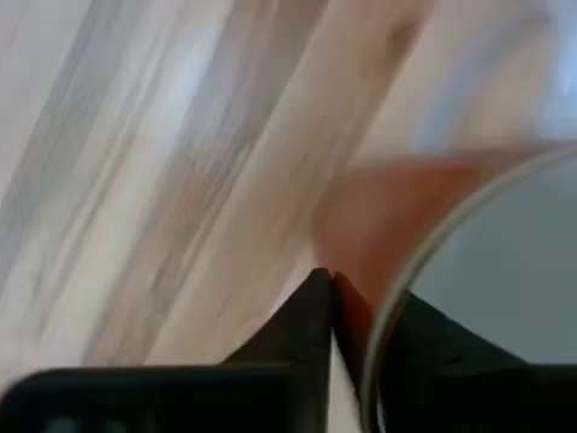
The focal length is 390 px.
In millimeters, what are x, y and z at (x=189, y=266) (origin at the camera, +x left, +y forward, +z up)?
(49, 195, -25)

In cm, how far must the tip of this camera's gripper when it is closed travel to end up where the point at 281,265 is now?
9.5

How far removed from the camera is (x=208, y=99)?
193 mm

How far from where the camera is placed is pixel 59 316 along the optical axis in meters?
0.19

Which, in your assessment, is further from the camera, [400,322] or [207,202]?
[207,202]

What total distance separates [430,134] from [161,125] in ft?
0.46

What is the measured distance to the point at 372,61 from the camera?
0.663ft

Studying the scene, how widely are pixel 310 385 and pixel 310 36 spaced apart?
184 mm

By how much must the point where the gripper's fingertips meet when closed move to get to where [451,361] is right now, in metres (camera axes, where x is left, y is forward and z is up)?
(-0.008, -0.051, -0.002)

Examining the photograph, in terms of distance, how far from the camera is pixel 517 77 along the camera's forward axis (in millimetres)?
214

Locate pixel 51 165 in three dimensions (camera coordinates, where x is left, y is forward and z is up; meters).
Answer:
(0.109, 0.185, 0.023)

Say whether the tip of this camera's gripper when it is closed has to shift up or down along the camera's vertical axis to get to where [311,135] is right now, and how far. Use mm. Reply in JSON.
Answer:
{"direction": "up", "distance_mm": 62}

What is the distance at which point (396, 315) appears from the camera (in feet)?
0.25

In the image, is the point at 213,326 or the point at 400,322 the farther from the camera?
the point at 213,326

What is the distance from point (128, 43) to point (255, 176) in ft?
0.28

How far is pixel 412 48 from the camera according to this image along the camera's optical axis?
205 millimetres

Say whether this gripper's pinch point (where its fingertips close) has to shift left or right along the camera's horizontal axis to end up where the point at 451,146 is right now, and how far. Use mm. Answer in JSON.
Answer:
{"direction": "right", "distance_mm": 73}

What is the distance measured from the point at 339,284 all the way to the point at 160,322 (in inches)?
5.09

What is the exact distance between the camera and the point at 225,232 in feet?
0.65

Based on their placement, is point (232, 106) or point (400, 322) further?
point (232, 106)

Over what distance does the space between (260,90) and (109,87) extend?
7.0 centimetres

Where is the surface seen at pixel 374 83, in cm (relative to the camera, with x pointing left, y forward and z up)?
(-4.5, 20.3, 7.0)

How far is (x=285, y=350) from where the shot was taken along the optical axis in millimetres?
62

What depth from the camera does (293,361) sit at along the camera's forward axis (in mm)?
59

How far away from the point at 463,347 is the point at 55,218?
18.6 cm
